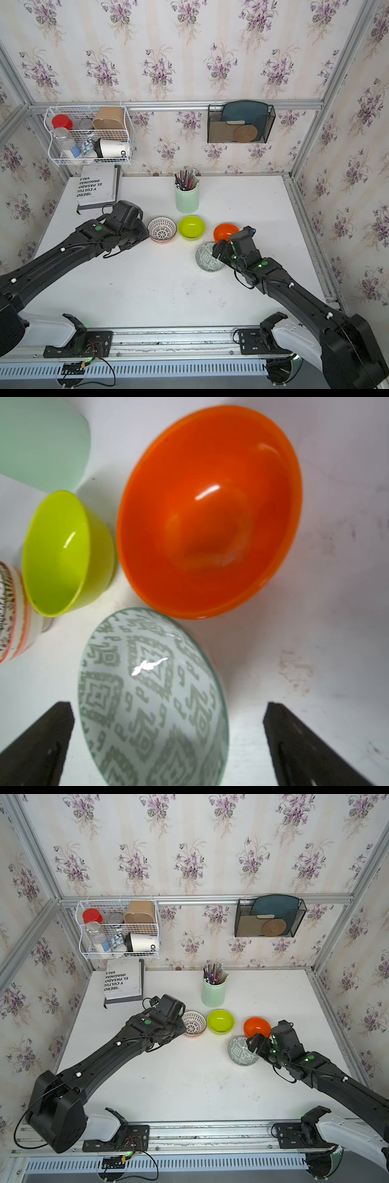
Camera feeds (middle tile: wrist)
The side of the gripper that the grey-green bowl at pixel column 151, row 700 is on is the left.
Moving straight along its axis, the tool tip reaches the level of the grey-green bowl at pixel column 151, row 700 after 2.7 inches.
